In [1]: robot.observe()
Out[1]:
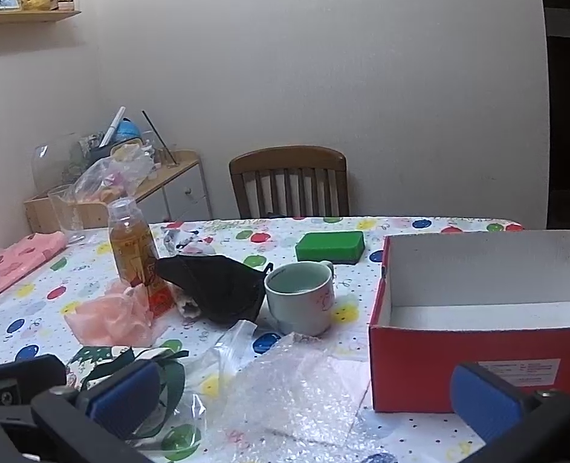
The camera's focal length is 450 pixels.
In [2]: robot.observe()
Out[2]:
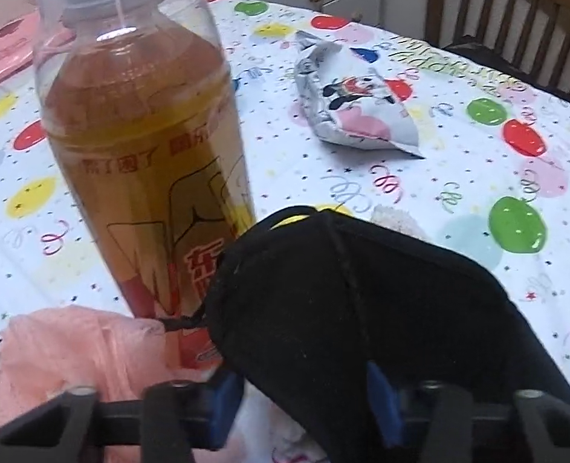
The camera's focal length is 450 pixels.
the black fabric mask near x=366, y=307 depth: 154 millimeters.
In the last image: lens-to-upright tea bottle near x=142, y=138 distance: 116 millimeters.
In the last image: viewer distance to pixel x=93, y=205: 133 millimeters.
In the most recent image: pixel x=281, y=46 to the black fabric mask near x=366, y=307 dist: 349 millimeters.
